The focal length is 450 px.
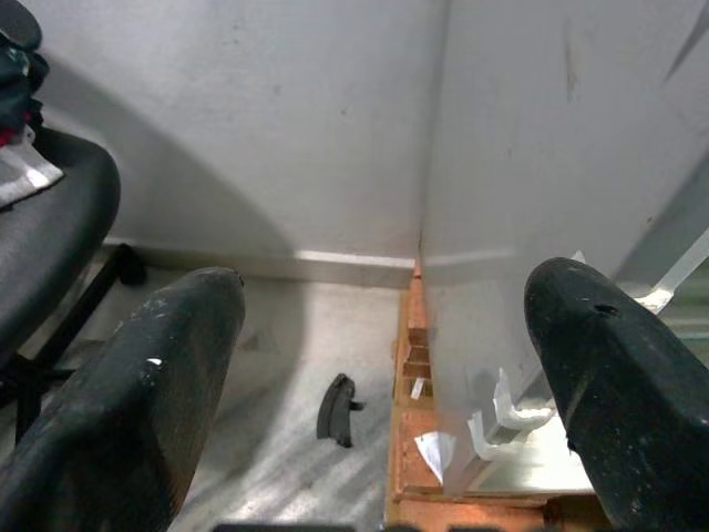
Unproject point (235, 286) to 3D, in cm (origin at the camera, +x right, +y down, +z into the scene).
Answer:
(-2.6, 0.5, 9.9)

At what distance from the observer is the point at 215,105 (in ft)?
2.128

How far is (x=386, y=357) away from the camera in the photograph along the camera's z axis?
86.1 cm

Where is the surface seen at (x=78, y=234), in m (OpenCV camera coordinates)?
(-0.304, -0.033, 0.490)

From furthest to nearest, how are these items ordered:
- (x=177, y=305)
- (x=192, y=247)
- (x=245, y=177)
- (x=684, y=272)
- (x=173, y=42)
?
(x=192, y=247) > (x=245, y=177) > (x=173, y=42) > (x=684, y=272) > (x=177, y=305)

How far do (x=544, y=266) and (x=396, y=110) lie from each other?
562mm

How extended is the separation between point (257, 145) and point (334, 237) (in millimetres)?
228

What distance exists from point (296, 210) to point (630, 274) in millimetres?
679

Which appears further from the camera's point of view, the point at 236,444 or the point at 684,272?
the point at 236,444

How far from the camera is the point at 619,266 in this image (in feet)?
0.515

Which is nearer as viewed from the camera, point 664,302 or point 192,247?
point 664,302

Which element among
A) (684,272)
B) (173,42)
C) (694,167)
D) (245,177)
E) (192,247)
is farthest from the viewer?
(192,247)

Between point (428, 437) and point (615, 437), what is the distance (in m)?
0.552

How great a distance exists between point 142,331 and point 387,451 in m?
0.770

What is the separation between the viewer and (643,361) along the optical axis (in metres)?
0.063

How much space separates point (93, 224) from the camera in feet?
1.657

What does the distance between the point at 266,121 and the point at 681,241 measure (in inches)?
23.78

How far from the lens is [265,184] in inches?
29.97

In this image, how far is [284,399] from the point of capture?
0.826 meters

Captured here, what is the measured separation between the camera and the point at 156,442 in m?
0.062

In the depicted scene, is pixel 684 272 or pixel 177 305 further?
pixel 684 272

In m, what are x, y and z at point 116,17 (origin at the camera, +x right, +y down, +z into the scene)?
(-0.299, -0.312, 0.561)

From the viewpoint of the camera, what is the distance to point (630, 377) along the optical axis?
0.064m
